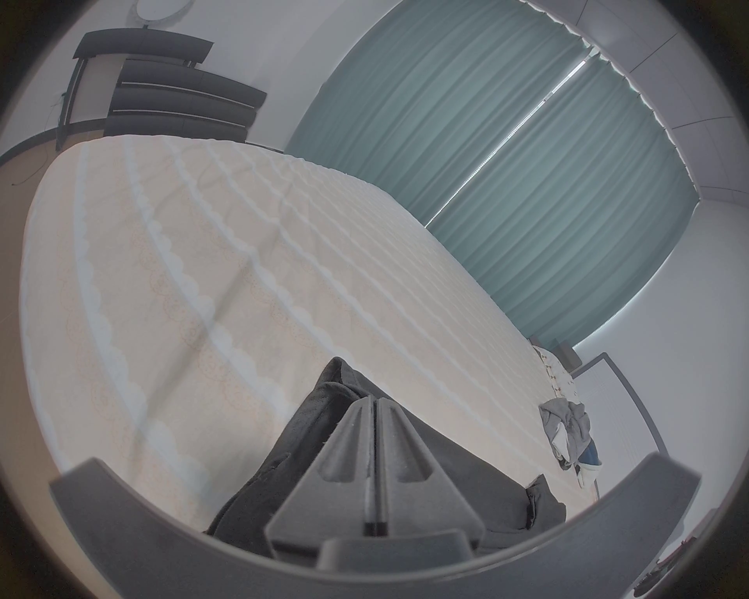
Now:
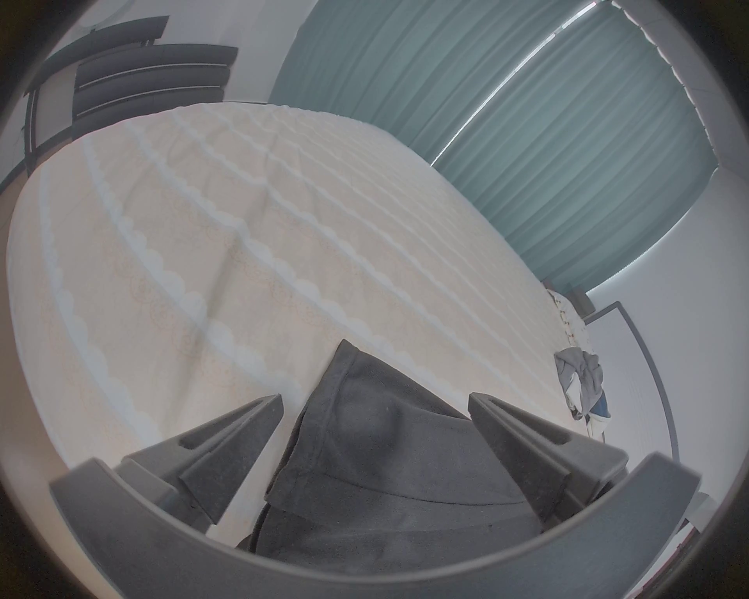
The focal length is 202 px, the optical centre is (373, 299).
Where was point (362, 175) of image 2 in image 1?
[361, 229]
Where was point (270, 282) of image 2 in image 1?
[271, 303]
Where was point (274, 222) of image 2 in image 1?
[281, 256]
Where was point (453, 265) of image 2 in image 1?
[436, 315]
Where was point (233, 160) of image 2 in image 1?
[253, 198]
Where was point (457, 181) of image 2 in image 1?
[447, 243]
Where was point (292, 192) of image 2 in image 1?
[299, 235]
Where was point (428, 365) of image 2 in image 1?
[405, 398]
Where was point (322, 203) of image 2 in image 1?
[323, 247]
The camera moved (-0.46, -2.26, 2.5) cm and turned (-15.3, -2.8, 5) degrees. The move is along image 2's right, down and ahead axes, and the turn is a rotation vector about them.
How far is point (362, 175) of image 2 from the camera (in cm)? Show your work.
Match in image 1: (361, 229)
Lens distortion: too large to triangulate
Depth by eye ≈ 37.2 cm
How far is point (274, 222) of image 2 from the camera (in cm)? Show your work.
Match in image 1: (281, 256)
Lens distortion: too large to triangulate
Depth by eye ≈ 18.9 cm
